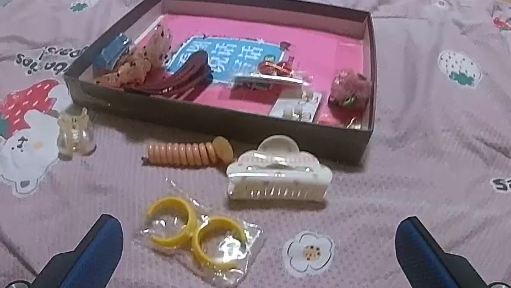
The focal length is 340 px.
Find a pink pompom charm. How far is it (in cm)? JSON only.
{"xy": [352, 88], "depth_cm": 30.2}
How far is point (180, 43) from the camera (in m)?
0.410
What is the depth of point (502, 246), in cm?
19.9
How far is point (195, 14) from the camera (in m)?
0.468
